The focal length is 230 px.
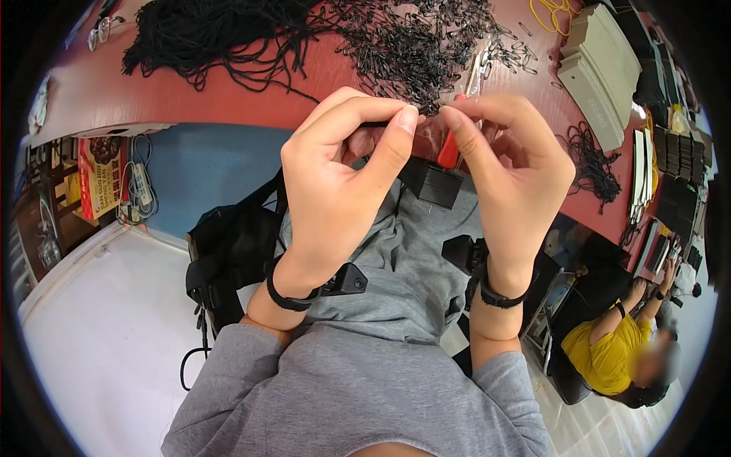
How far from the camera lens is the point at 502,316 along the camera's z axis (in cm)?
24.9

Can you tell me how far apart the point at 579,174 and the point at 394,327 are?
312 mm

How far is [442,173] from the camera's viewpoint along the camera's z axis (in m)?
0.178

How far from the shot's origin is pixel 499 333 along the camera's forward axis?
0.826ft

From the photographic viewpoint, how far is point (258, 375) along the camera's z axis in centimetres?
18.6

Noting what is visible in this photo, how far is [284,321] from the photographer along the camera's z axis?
10.74 inches

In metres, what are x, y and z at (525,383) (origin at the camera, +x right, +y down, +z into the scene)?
(0.192, 0.181, 0.190)

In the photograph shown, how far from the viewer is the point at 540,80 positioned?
141 mm

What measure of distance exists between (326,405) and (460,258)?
182 mm

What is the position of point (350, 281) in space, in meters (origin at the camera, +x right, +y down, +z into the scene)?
(-0.017, 0.048, 0.235)

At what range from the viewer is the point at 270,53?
131 millimetres

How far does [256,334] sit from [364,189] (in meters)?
0.217

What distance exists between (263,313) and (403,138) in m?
0.245

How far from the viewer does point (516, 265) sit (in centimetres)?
14.1

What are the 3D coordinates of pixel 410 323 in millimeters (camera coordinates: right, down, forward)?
(63, 129, 318)

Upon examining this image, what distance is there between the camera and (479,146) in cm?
11.8
